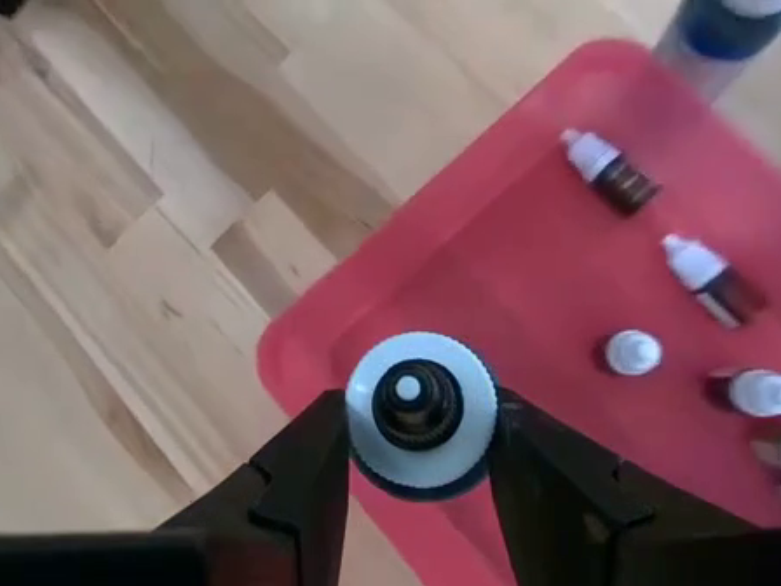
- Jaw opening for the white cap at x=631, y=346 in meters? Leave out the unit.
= 0.021
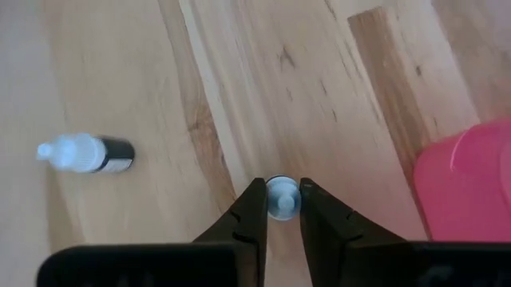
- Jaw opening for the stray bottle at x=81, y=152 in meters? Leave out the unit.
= 0.019
